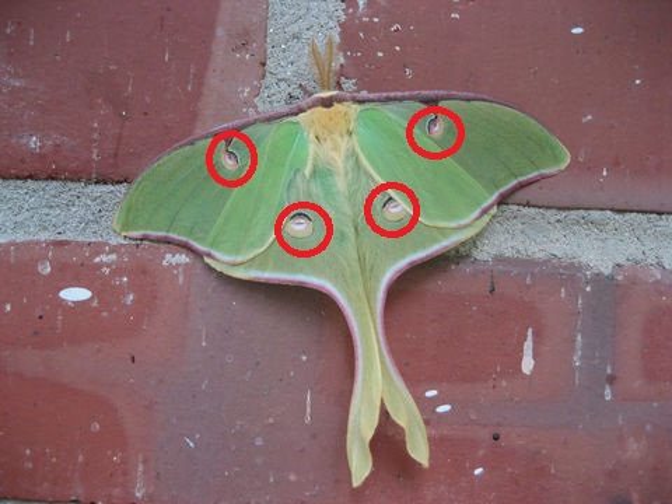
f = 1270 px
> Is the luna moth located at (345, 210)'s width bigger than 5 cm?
Yep
